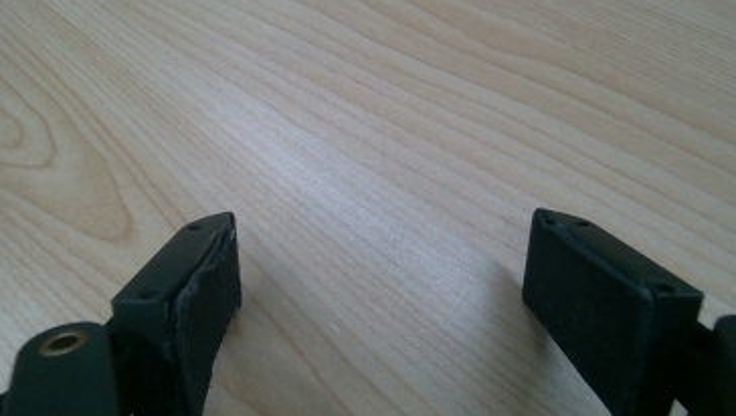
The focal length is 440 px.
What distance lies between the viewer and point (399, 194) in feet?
0.405

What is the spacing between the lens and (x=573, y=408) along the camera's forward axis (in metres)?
0.098

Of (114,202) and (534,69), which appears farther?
(534,69)

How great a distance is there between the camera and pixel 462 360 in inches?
4.01

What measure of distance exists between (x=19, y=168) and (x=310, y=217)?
0.087 metres

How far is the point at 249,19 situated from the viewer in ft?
0.516

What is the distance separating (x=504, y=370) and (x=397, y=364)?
0.024m

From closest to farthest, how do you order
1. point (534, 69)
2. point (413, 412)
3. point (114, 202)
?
point (413, 412), point (114, 202), point (534, 69)

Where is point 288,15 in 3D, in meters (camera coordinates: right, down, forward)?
(-0.029, -0.071, 0.159)

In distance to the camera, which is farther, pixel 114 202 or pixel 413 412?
pixel 114 202

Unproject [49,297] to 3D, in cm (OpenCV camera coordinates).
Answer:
(-7.8, 2.2, 10.4)

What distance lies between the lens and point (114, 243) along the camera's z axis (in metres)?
0.111

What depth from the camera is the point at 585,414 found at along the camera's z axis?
0.098 meters

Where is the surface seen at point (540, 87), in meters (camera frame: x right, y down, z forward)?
(0.057, -0.039, 0.147)

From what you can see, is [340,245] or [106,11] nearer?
[340,245]

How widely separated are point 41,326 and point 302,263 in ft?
0.209

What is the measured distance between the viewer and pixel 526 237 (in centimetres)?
11.9

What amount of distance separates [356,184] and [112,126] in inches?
3.07

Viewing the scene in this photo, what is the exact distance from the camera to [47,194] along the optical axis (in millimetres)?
117

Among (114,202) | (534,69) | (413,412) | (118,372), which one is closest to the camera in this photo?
(118,372)

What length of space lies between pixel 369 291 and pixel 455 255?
0.025 meters

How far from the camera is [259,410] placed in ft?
0.309

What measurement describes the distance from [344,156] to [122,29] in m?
0.097
